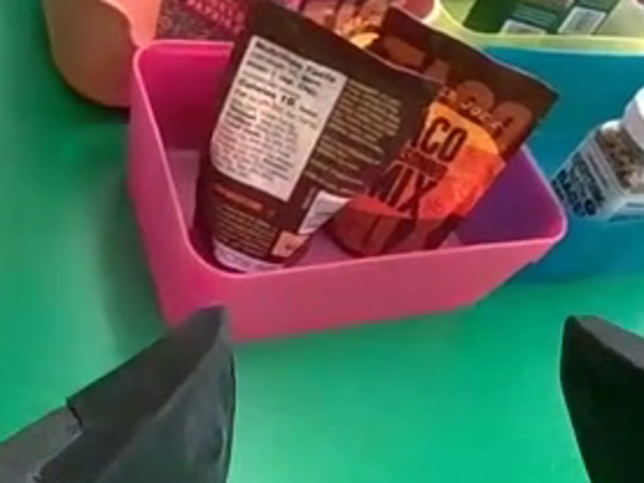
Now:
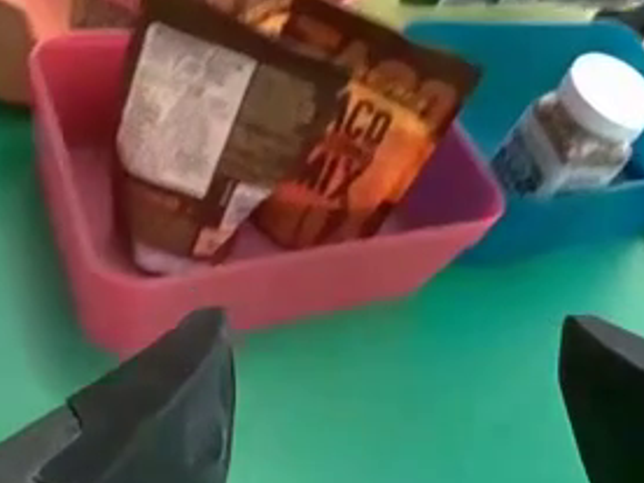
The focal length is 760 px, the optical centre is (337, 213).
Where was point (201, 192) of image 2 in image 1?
[285, 196]
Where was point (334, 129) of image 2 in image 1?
[412, 143]
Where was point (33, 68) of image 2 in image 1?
[135, 73]
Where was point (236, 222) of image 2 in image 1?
[314, 227]
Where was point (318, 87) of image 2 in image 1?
[404, 102]
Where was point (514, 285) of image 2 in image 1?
[567, 304]
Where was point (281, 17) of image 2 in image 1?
[367, 35]
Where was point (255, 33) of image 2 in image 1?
[353, 49]
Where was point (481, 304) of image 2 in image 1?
[536, 320]
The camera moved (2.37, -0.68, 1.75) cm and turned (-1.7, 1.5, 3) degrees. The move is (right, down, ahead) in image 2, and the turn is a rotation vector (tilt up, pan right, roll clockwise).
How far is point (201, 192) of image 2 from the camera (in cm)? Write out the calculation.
Match in image 1: (285, 196)
Lens distortion: small
Without the rotation = (285, 196) rotated by (1.7, -1.5, -3) degrees = (263, 177)
Parallax in x = 263 − 201 = 62 px
Pixels from centre = 263 − 337 = -74 px
Depth = (focal length × move right − pixels from centre × move ahead) / parallax = (760 × 2.37 − (-74) × 1.75) / 62 = (1801.2 − (-129.5)) / 62 = 1930.7 / 62 = 31.1 cm
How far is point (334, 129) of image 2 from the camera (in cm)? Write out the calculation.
Match in image 1: (412, 143)
Lens distortion: small
Without the rotation = (412, 143) rotated by (1.7, -1.5, -3) degrees = (388, 117)
Parallax in x = 388 − 334 = 54 px
Pixels from centre = 388 − 337 = 51 px
Depth = (focal length × move right − pixels from centre × move ahead) / parallax = (760 × 2.37 − 51 × 1.75) / 54 = (1801.2 − 89.25) / 54 = 1711.95 / 54 = 31.7 cm
